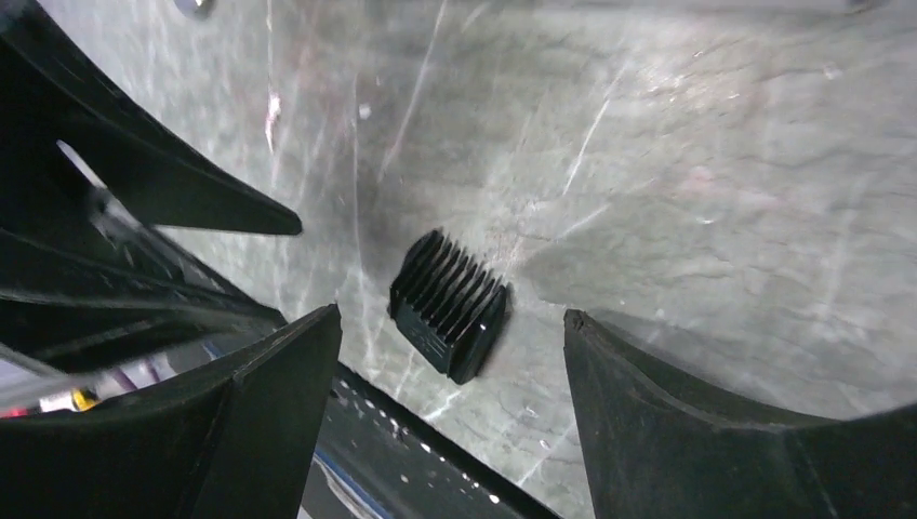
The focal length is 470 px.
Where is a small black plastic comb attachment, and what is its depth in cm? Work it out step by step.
Location: (447, 305)
Opposite edges: (402, 267), (492, 345)
Size in the image = √((492 - 402)² + (345 - 267)²) = 119 px
Real size ≈ 5.0 cm
Depth = focal length · real size / size in the image = 470 · 5.0 / 119 = 19.7 cm
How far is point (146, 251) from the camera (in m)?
0.430
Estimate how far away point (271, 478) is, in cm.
10.0
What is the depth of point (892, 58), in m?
0.098
